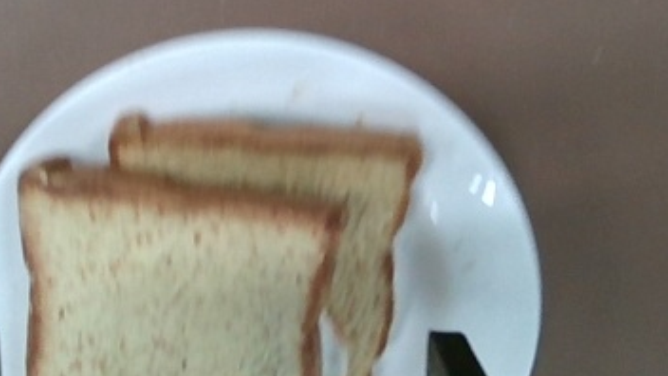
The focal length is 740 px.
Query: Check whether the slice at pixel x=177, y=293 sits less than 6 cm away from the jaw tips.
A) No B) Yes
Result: A)
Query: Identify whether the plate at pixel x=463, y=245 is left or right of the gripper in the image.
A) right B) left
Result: A)
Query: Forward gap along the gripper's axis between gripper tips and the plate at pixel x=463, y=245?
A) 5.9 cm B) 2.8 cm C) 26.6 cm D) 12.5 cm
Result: D)
